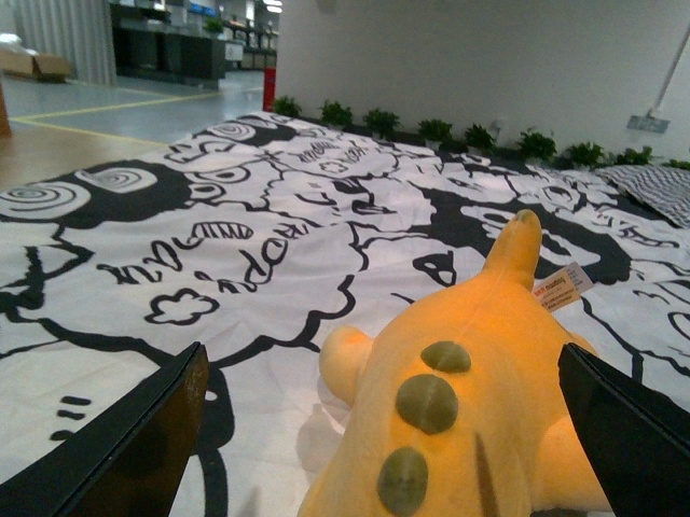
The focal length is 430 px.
**Answer this for the image: the spot at column 171, row 345 closer to the camera than the spot at column 135, row 389? True or false?**
False.

**Judge whether the spot at column 98, row 374 lies more than 20 inches away from the camera. True or false?**
False.

**How much is the distance from the spot at column 529, row 388 to the spot at column 98, row 374? Answer in inches. Digits only.**
11.2

**how far is the spot at column 171, row 345 from the spot at column 268, row 198 in real life
Answer in inches. Digits only.**
16.1

